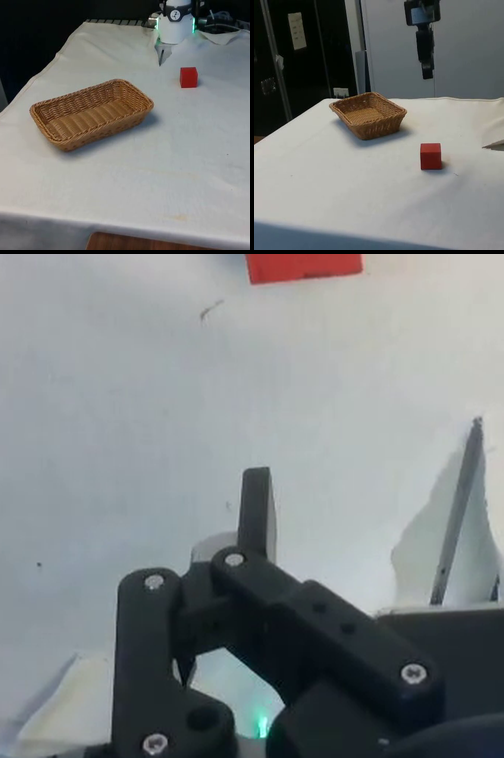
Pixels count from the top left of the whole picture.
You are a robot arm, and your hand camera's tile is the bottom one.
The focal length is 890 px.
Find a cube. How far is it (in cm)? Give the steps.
Position in the image: (303, 256)
Opposite edges: (245, 258), (364, 258)
Apparent size = 364 - 245 = 119 px
Physical size ≈ 5.0 cm
Depth = focal length × physical size / apparent size = 890 × 5.0 / 119 = 37.4 cm
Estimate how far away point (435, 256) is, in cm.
43.2
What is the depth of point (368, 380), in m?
0.48
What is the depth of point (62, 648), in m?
0.63
